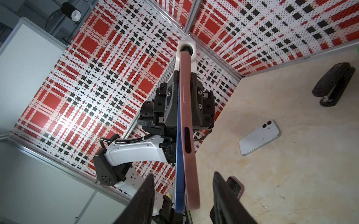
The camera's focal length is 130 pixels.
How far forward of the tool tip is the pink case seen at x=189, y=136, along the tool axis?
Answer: 0.7 in
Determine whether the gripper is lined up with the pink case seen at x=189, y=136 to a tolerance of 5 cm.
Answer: Yep
